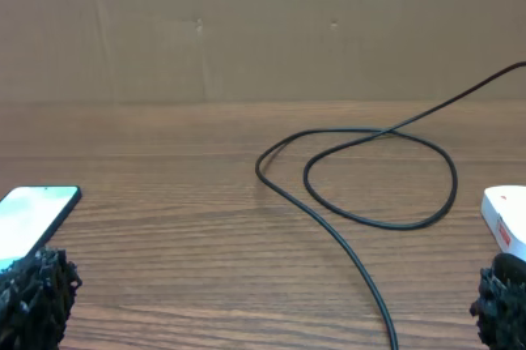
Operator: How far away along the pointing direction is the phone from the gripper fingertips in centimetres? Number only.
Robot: 24.0
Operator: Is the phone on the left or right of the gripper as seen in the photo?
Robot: left
